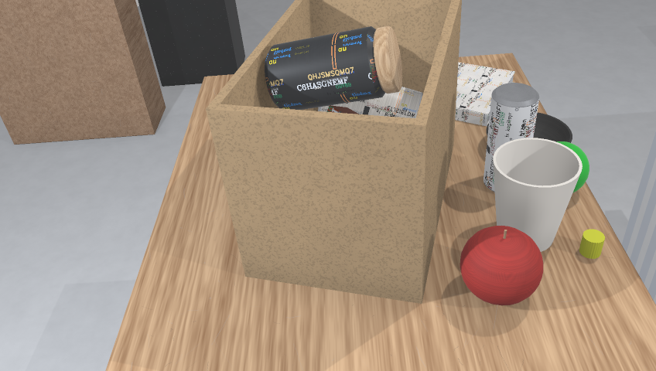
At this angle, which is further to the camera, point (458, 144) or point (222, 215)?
point (458, 144)

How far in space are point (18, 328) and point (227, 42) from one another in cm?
136.0

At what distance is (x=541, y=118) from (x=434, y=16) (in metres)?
0.233

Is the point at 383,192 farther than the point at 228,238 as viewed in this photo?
No

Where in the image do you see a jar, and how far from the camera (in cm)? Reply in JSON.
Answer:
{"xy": [334, 69], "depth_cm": 59.5}

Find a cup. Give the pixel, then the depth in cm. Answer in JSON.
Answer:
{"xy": [532, 200], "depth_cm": 61.4}

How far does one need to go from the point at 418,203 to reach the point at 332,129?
0.105 meters

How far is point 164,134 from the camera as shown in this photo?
2252 mm

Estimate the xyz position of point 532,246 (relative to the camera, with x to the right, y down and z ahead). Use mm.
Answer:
(201, 60, 588)

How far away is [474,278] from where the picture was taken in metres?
0.589

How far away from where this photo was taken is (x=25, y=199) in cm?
200.0

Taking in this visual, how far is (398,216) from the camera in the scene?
56.3cm

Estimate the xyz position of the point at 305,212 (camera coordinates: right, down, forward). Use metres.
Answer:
(-0.022, 0.027, 0.592)

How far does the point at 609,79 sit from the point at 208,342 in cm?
216.1

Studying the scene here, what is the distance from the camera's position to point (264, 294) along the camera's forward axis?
0.656 meters

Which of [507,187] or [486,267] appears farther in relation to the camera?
[507,187]

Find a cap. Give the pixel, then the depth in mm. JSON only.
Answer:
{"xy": [592, 243], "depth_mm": 646}

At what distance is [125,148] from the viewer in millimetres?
2201

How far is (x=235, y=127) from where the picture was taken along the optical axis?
0.550 m

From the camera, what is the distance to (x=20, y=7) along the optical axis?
1.951 m
